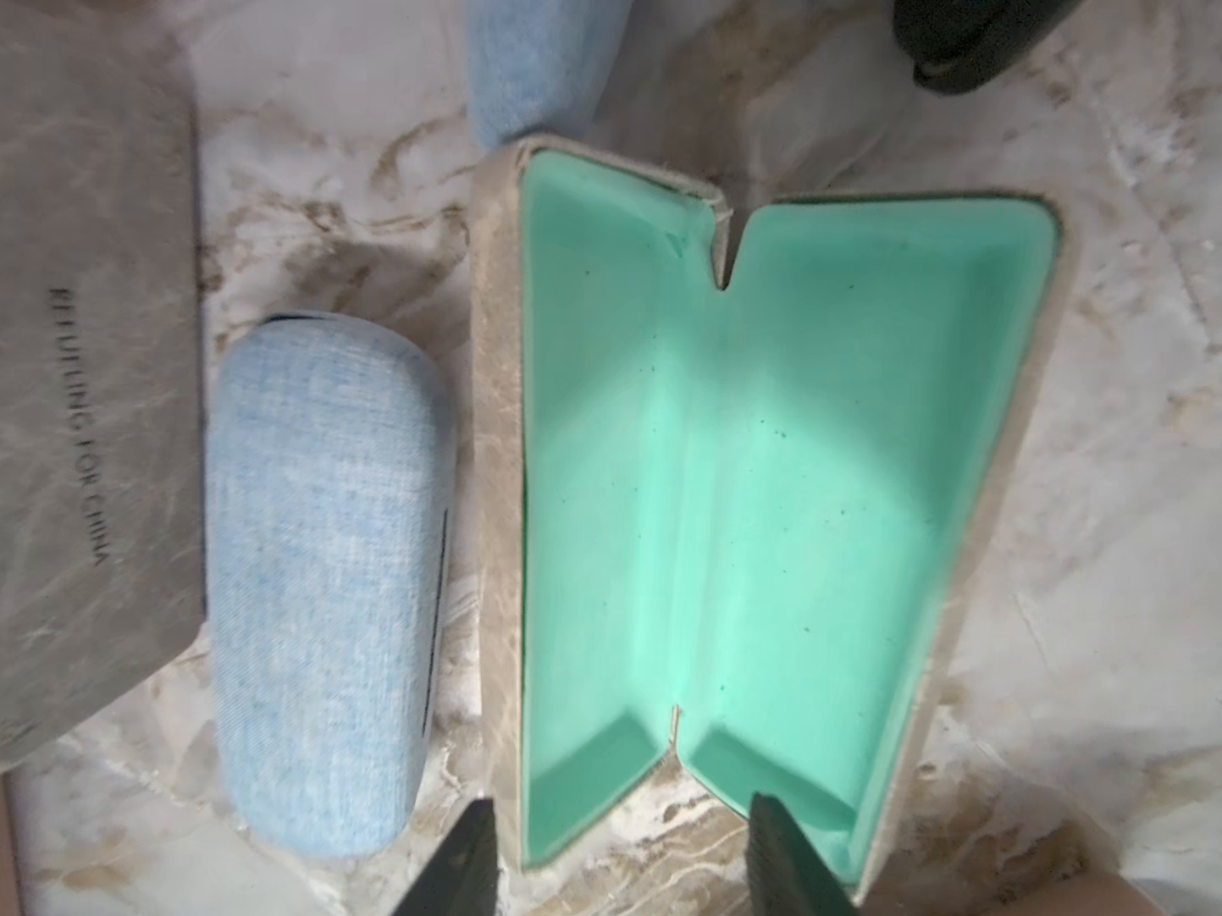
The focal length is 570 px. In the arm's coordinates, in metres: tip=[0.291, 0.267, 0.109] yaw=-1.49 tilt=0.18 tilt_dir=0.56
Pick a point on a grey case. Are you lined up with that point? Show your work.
Grey case: at (13, 463)
Spot straight below the gripper: (650, 621)
Offset right in the picture ≈ -0.135 m
Offset up in the picture ≈ 0.047 m
Picture right, in the arm's axes = (cos(yaw), sin(yaw)) = (cos(-1.49), sin(-1.49)) = (0.081, -0.997)
Picture up, in the arm's axes = (-sin(yaw), cos(yaw)) = (0.997, 0.081)
Move = offset right * picture right + offset up * picture up = -0.135 * (0.081, -0.997) + 0.047 * (0.997, 0.081) = (0.036, 0.138) m
Target = tip + move = (0.291, 0.267) + (0.036, 0.138) = (0.327, 0.405) m
Distance to move = sqrt(0.036^2 + 0.138^2) = 0.143 m
Lined up (within 0.02 m)? 0.143 >= 0.02, so no
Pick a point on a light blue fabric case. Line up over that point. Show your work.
Light blue fabric case: at (329, 417)
Spot straight below the gripper: (650, 621)
Offset right in the picture ≈ -0.077 m
Offset up in the picture ≈ 0.054 m
Picture right, in the arm's axes = (cos(yaw), sin(yaw)) = (cos(-1.49), sin(-1.49)) = (0.081, -0.997)
Picture up, in the arm's axes = (-sin(yaw), cos(yaw)) = (0.997, 0.081)
Move = offset right * picture right + offset up * picture up = -0.077 * (0.081, -0.997) + 0.054 * (0.997, 0.081) = (0.048, 0.081) m
Target = tip + move = (0.291, 0.267) + (0.048, 0.081) = (0.339, 0.348) m
Distance to move = sqrt(0.048^2 + 0.081^2) = 0.094 m
Lined up before the move (within 0.02 m)? 0.094 >= 0.02, so no
